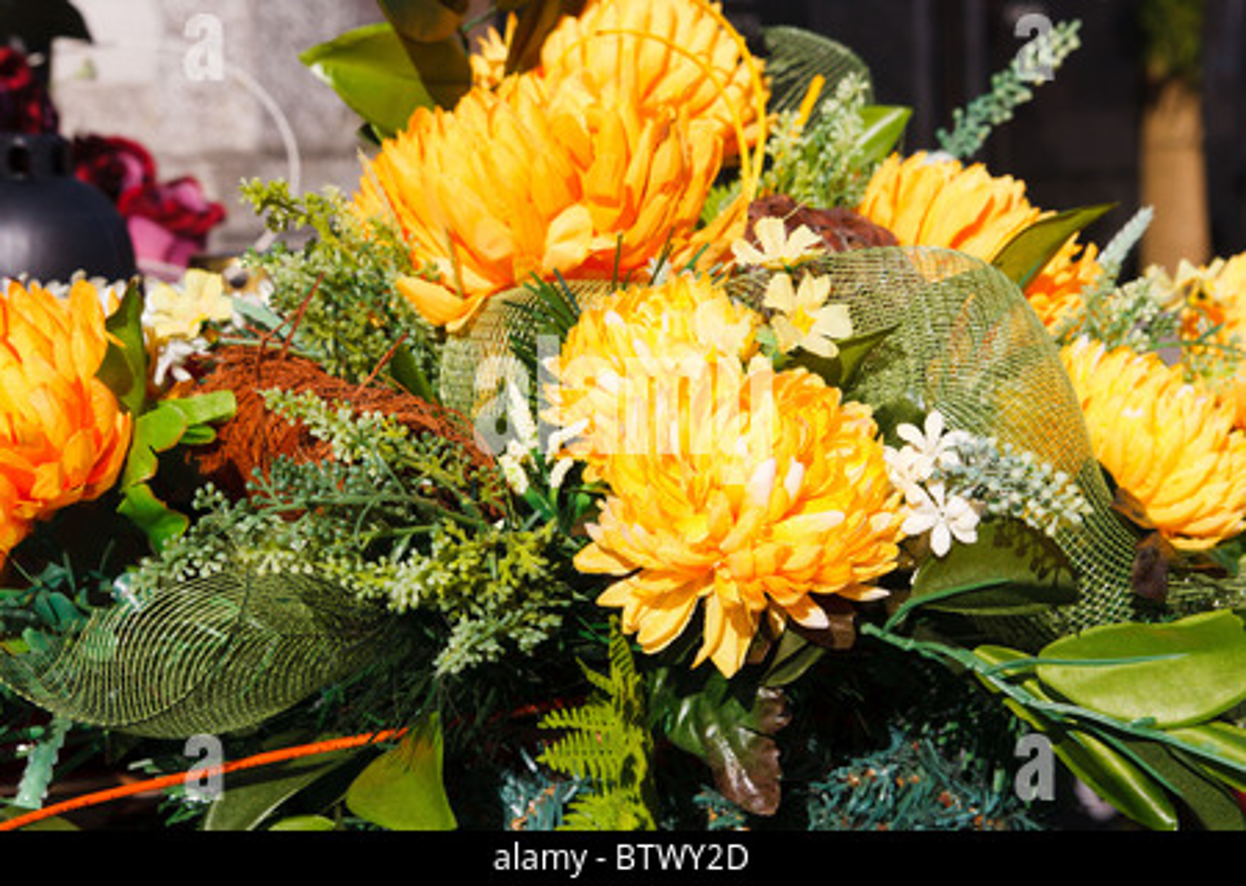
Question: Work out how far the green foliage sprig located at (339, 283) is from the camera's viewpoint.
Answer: about 23.4 inches

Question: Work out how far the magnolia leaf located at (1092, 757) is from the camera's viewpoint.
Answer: about 21.1 inches

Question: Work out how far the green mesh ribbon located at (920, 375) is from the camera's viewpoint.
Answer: about 22.2 inches

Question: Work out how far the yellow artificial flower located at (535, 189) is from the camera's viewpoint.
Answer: about 22.3 inches

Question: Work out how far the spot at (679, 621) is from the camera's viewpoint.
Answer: about 20.3 inches

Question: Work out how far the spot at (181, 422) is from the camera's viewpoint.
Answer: about 22.1 inches

